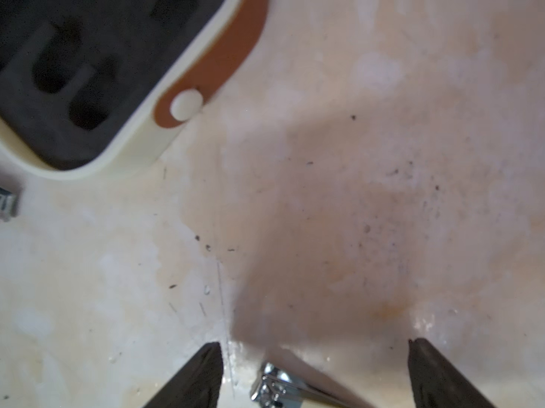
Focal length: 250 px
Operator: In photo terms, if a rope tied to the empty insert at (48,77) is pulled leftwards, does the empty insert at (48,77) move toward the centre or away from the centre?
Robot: Away from the centre.
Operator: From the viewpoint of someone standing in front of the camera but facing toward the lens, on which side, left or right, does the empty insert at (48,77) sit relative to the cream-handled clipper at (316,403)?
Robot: Right.
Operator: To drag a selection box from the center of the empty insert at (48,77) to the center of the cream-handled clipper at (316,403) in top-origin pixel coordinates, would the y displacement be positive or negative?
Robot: Positive.
